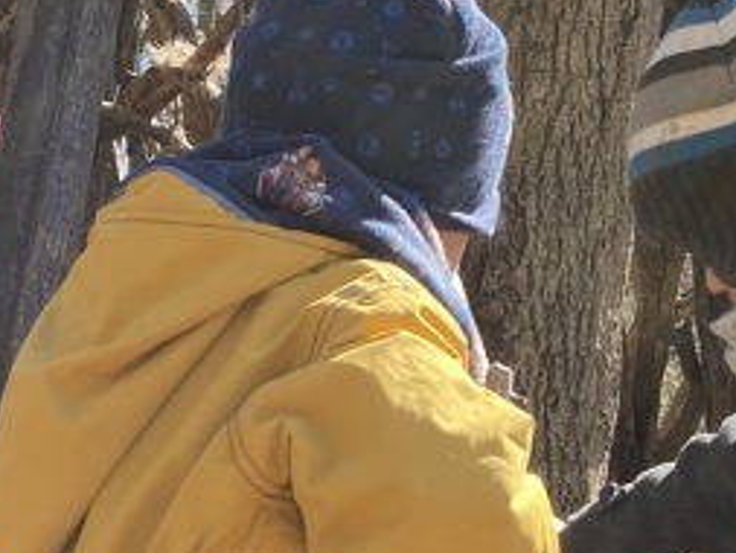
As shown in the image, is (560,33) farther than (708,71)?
Yes

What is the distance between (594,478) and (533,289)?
1.05 ft

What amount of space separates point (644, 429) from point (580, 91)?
60.0 inches

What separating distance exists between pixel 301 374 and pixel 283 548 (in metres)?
0.15

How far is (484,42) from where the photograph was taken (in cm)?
197

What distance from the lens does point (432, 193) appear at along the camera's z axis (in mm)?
1951

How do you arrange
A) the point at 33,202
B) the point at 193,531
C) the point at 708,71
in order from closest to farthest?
the point at 193,531 → the point at 708,71 → the point at 33,202

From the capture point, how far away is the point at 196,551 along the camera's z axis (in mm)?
1730

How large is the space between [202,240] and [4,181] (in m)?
1.34

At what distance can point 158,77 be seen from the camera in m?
4.08

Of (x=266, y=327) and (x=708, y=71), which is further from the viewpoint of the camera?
(x=708, y=71)

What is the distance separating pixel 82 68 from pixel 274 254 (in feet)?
4.82

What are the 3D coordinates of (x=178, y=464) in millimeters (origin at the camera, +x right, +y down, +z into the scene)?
(-146, 145, 1740)

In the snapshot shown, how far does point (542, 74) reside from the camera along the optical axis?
135 inches

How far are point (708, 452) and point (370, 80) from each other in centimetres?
69

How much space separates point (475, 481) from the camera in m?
1.67

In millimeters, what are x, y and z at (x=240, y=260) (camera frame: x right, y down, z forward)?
(-101, -13, 1775)

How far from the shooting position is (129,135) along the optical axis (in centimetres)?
407

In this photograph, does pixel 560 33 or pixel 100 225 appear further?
pixel 560 33

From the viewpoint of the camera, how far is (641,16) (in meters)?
3.49

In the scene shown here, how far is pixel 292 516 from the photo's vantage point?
174 centimetres

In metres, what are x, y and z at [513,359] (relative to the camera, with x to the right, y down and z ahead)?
(0.21, 0.12, 3.41)

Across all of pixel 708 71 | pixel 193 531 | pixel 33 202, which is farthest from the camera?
pixel 33 202
